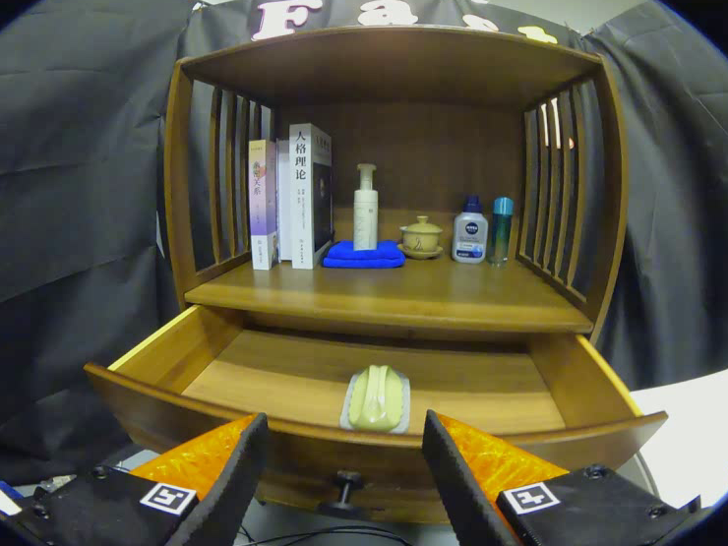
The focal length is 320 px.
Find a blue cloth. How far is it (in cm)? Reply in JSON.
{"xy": [382, 257], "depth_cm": 52.4}
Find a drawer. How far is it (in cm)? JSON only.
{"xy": [220, 368], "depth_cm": 42.2}
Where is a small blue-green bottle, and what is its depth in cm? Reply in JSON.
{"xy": [500, 225], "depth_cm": 53.2}
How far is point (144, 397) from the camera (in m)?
0.203
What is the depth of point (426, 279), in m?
0.466
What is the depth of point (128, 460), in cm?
73.1
